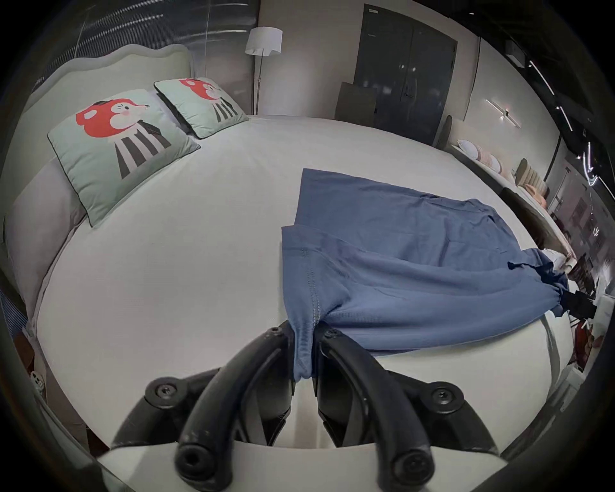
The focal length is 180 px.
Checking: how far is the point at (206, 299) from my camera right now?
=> Around 6.6 inches
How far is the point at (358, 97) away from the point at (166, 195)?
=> Around 73.6 inches
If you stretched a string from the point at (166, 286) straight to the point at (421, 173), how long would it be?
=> Around 26.8 inches
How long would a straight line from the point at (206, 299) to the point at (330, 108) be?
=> Around 107.3 inches
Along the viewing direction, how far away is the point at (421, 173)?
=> Around 19.0 inches
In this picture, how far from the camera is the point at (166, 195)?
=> Around 11.3 inches
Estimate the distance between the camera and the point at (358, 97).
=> Around 52.8 inches
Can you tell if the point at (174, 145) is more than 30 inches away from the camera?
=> No
